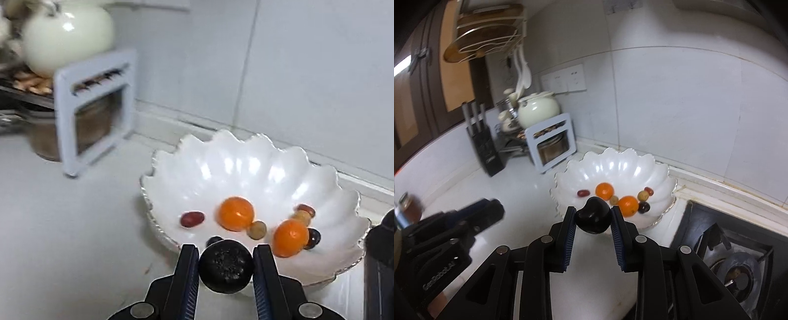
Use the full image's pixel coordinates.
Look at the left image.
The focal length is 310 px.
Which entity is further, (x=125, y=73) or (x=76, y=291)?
(x=125, y=73)

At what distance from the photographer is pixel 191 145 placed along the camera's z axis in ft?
1.434

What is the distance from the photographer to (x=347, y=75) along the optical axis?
0.398 meters

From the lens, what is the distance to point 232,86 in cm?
48.3

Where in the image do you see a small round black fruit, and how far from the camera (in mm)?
[227,266], 110 mm

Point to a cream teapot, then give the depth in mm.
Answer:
[70,37], 392 mm

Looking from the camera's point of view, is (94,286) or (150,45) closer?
(94,286)

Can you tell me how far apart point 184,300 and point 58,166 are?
448 millimetres

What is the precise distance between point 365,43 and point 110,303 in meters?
0.462

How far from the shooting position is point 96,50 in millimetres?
429

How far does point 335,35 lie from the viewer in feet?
1.243

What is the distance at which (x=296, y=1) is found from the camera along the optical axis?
14.97 inches

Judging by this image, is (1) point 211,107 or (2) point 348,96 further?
(1) point 211,107

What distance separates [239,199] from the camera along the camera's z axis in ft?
1.245

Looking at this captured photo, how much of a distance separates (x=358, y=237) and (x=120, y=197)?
0.319m

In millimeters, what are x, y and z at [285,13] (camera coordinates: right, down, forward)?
(124, -215, 395)

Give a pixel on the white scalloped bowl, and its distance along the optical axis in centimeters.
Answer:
(254, 170), 46.5 centimeters

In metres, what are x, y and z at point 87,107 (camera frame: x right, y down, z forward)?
(-0.169, -0.081, 0.444)

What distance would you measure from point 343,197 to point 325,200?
0.031m

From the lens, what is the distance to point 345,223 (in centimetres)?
36.2
